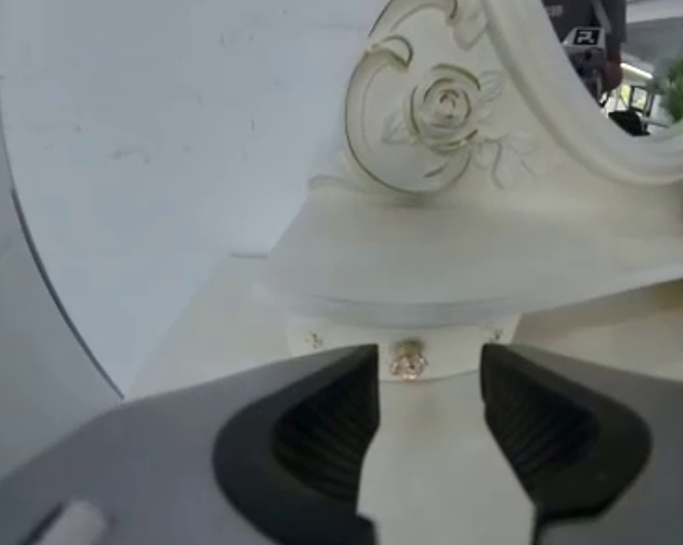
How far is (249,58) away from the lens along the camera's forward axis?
0.226 meters

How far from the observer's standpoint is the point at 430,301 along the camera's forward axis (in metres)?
0.173

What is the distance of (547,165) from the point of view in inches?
8.50

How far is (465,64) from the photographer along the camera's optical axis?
0.567 ft

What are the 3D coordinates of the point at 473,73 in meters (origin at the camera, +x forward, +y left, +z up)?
(0.176, -0.102, 0.164)

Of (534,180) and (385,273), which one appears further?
(534,180)

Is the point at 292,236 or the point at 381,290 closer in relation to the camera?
the point at 381,290

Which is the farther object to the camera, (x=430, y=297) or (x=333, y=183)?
(x=333, y=183)

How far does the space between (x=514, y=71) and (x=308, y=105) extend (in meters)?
0.197

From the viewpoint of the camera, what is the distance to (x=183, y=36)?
21.5 centimetres

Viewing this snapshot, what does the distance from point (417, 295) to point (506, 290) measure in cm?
6.2

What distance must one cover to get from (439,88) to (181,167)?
0.289 m

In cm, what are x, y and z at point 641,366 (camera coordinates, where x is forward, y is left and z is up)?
(17.6, -27.2, -11.3)

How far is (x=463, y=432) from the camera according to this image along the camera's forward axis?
0.182 metres

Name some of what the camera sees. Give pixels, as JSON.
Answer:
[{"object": "small white wooden drawer", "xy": [334, 342]}, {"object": "tiny round metal knob", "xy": [409, 361]}]

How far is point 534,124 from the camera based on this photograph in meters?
0.193

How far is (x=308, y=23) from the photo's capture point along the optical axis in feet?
0.652

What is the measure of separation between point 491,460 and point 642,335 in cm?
22.5
